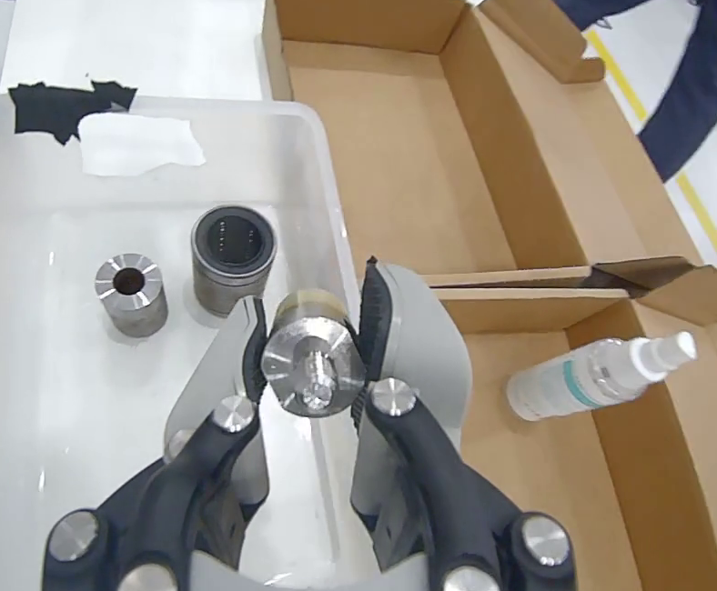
Find the distance between the surface at (106, 445) and the surface at (89, 114). Tell me briefly.

Straight-line distance, the surface at (106, 445) to the surface at (89, 114): 201mm.

Camera-to-surface at (91, 355) range? Answer in a sentence.

From where the picture was taken, the surface at (91, 355) is about 274mm away.

Is there a silver bushing in view? True or false?

true

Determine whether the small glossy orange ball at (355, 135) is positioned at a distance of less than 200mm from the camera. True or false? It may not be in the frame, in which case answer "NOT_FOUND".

NOT_FOUND

